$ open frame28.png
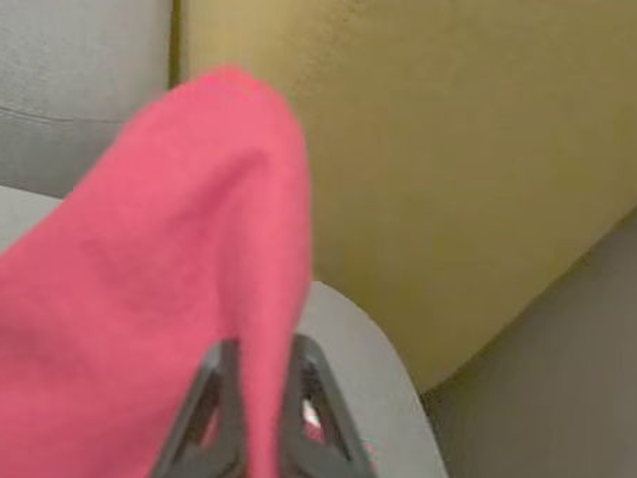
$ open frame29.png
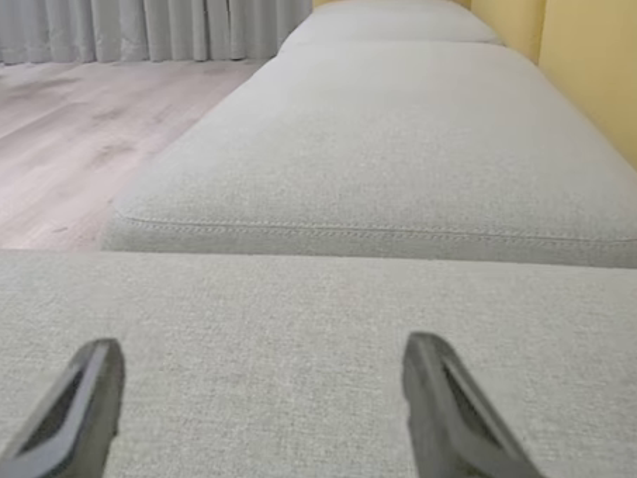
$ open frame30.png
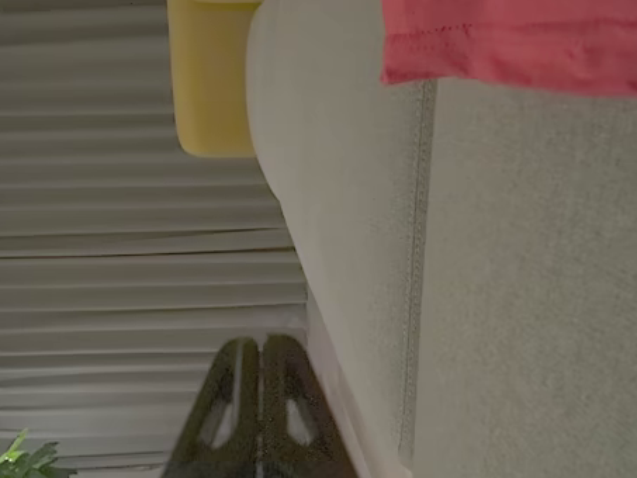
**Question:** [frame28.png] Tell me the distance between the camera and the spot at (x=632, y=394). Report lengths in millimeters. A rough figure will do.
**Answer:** around 500 mm

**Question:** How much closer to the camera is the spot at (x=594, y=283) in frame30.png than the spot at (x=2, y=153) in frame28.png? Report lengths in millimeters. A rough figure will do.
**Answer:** 227 mm

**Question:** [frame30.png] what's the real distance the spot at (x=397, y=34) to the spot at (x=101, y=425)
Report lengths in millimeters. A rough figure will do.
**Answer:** around 4252 mm

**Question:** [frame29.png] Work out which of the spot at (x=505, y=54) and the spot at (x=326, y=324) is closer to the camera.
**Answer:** the spot at (x=326, y=324)

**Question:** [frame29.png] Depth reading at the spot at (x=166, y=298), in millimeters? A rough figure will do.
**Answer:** around 381 mm

